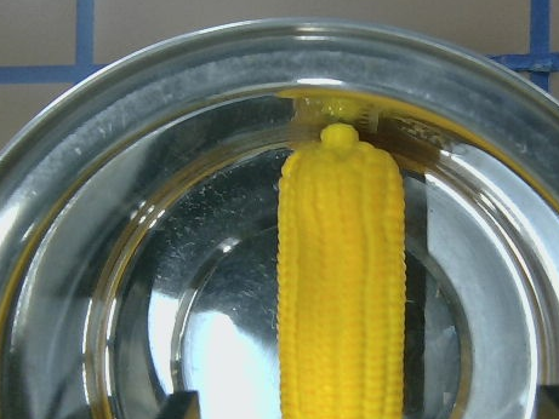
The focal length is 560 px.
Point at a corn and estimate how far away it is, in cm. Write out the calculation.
Position in the image: (340, 217)
Endpoints: (278, 306), (404, 306)
Apparent size = 404 − 278 = 126 px
True size ≈ 4.7 cm
Distance = focal length × true size / apparent size = 560 × 4.7 / 126 = 20.9 cm
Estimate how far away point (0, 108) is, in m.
0.299
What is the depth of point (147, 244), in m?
0.247
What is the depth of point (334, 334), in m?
0.204
